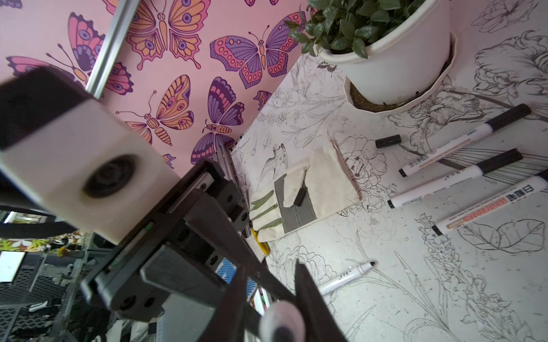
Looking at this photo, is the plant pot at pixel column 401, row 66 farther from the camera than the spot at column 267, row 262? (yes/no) no
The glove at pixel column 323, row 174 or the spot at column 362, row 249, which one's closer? spot at column 362, row 249
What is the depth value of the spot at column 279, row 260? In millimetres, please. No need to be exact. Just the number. 403
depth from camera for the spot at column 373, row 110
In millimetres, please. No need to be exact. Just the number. 349
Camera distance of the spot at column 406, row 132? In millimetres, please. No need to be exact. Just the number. 308
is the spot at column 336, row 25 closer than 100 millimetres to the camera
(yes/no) no
